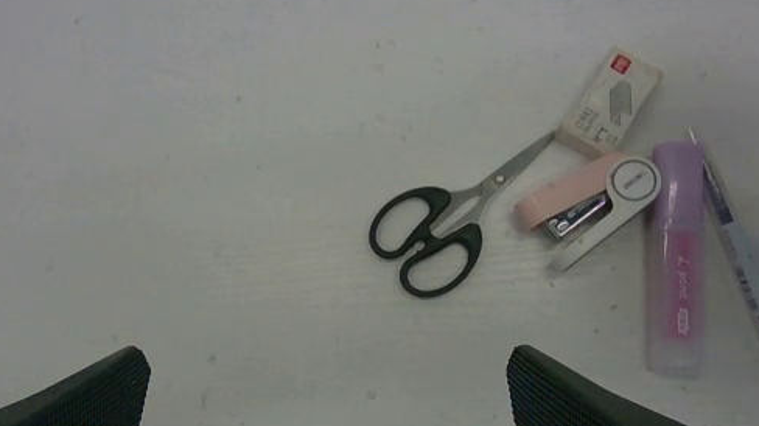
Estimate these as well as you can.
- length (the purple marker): 117 mm
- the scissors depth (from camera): 327 mm
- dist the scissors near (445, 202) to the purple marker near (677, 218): 115 mm
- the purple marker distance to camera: 297 mm
